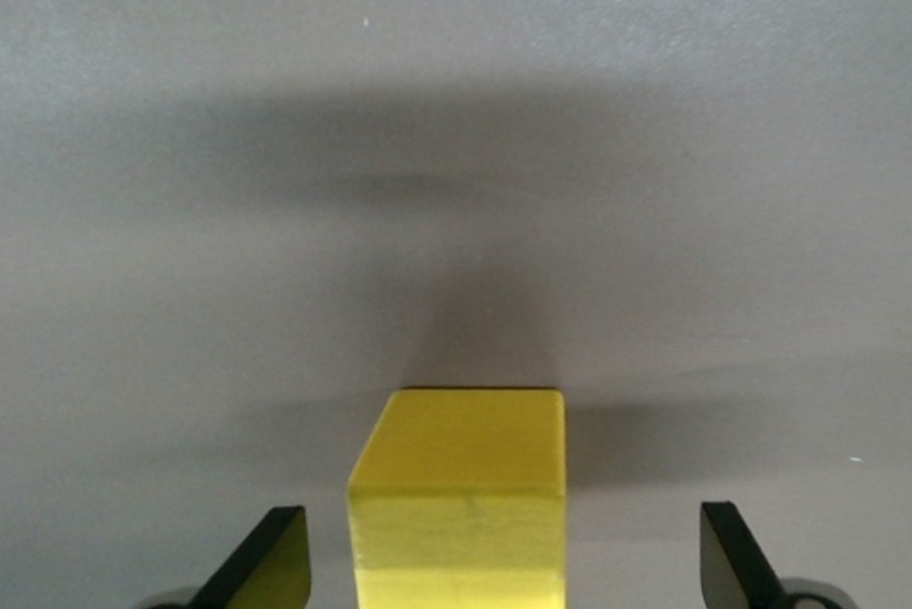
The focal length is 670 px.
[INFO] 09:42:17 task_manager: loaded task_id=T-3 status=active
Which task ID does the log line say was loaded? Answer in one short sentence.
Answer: The loaded task ID is T-3.
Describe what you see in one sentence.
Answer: A yellow block sits on a plain grey surface between two dark gripper fingers, with soft shadows spread around it.
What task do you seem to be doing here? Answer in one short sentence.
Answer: I seem to be lining up my open gripper to grasp the yellow block.
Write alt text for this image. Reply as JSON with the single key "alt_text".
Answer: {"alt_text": "A yellow block on a grey surface, seen between the two open fingers of a gripper."}
